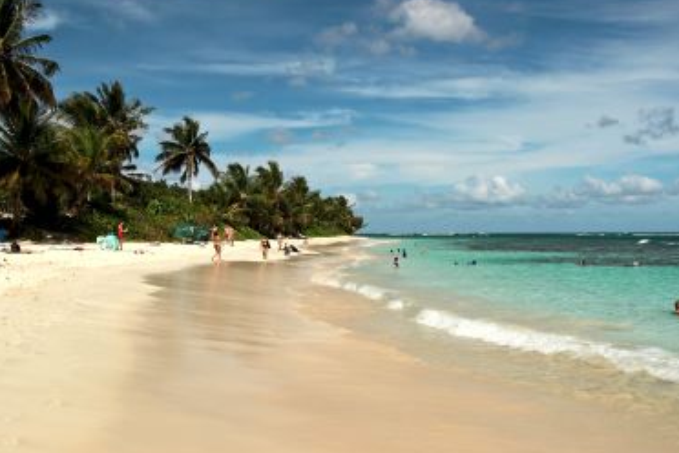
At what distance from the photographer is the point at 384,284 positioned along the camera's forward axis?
91.2 feet

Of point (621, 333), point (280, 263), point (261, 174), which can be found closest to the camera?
point (621, 333)

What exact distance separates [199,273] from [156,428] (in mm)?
24196

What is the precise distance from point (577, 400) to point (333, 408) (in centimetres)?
309

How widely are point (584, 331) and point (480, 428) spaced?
857 centimetres

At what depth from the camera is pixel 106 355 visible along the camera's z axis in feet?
30.8

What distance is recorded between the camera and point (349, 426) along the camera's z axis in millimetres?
6835

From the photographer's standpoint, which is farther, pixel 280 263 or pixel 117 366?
pixel 280 263

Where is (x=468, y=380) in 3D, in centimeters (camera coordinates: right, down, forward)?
(170, 207, 951)

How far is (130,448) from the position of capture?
5.55 meters

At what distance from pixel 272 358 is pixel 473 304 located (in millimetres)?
10818

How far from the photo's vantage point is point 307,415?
7146 millimetres

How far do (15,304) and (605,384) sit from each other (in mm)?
10866

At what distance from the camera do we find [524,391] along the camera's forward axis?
29.4ft

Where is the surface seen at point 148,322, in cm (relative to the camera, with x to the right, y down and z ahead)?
(-375, 187, 1322)

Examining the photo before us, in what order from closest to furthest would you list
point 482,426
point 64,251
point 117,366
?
point 482,426
point 117,366
point 64,251

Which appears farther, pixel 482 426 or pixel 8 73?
pixel 8 73

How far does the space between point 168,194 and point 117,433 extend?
198 ft

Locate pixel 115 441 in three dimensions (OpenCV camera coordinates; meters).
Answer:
(-1.89, 1.80, 5.71)

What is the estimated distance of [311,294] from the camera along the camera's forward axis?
22.5m

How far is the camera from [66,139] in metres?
40.5

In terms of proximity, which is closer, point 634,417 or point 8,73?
point 634,417

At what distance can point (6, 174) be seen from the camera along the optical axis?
37.8m
